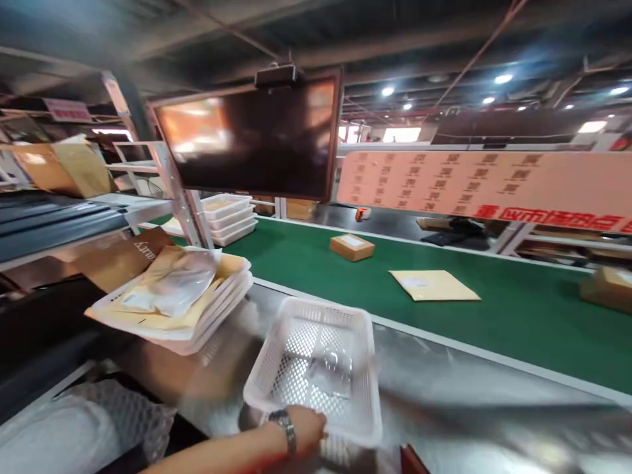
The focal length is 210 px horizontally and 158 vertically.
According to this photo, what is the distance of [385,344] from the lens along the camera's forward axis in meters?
0.828

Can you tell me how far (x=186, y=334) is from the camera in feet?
1.498

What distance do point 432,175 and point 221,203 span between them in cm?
145.2

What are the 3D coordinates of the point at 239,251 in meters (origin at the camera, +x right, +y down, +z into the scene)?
(-0.523, 0.127, 1.344)

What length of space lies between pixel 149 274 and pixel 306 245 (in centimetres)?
99.8

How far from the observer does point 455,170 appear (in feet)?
1.471

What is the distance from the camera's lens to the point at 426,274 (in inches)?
45.48

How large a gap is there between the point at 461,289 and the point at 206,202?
164.6cm

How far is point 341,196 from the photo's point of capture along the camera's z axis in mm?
541

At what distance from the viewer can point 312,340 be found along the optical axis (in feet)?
2.517

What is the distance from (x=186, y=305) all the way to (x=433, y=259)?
1499 millimetres

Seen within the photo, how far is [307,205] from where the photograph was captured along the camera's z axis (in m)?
1.799

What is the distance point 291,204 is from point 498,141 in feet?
4.240

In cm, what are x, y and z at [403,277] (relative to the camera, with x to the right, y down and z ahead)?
(42.4, 26.7, 116.3)

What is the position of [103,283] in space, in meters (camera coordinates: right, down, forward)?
(-0.707, 0.207, 0.570)

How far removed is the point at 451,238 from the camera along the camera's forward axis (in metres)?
1.734

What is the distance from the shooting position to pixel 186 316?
0.508 meters
